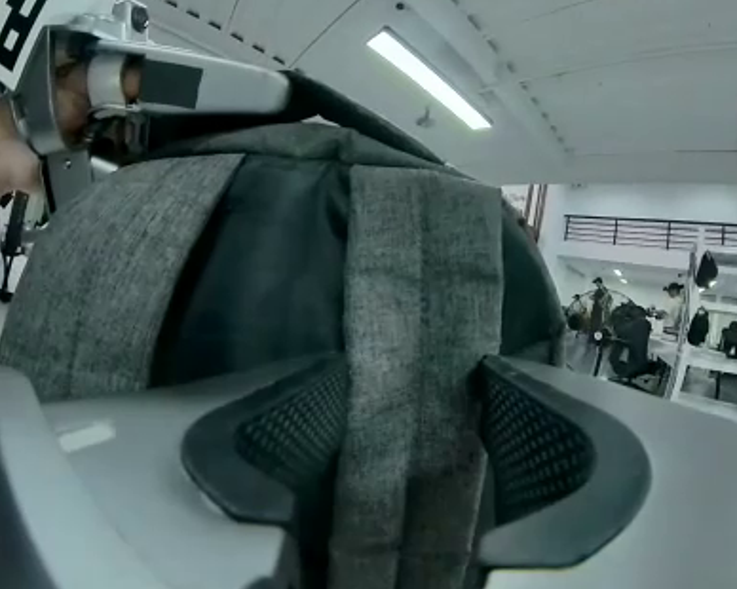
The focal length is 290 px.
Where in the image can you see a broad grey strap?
[409,318]

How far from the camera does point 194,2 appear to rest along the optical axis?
157.4 cm

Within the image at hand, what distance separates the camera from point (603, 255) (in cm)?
530.1

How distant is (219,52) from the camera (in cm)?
210.0

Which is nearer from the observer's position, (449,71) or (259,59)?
(449,71)

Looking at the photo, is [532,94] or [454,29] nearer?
[454,29]

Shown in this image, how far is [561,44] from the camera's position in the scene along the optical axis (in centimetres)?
114.0

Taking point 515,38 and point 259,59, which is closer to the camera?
point 515,38

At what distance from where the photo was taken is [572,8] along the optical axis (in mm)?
840

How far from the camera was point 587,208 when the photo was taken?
5410mm

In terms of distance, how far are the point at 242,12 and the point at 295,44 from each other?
57.2cm

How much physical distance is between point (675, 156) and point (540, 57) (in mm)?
1958

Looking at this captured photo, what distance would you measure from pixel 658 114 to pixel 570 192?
16.921 ft

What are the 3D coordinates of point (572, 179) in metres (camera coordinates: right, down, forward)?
(2.383, -1.254, 2.625)

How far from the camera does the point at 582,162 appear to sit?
8.082 feet

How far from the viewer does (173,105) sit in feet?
0.325

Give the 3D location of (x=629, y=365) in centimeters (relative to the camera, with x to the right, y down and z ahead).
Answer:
(295.2, 102.3, 259.4)

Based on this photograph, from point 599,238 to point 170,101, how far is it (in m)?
7.609
